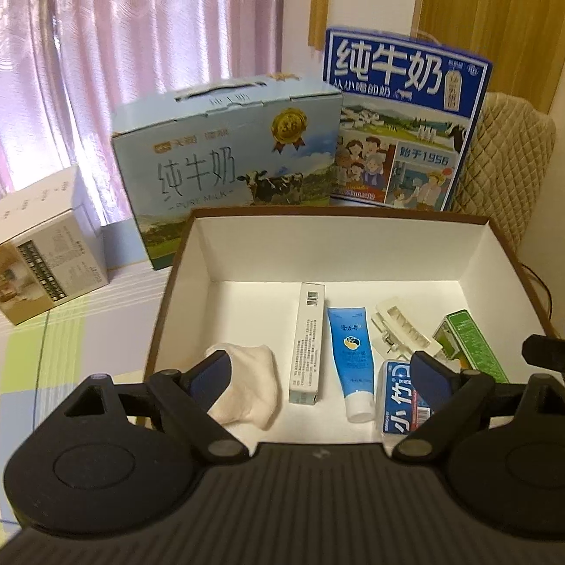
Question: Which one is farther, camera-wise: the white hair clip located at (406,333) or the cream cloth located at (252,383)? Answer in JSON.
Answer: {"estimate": "white hair clip"}

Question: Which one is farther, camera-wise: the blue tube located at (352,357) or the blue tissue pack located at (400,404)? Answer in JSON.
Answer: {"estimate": "blue tube"}

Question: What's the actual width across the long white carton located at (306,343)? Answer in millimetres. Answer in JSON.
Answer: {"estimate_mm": 27}

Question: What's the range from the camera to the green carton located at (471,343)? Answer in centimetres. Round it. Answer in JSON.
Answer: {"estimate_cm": 30}

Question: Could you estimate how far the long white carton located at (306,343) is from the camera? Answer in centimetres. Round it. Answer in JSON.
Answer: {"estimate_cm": 31}

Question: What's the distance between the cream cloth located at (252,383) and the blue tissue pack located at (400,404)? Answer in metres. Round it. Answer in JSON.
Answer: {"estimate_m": 0.14}

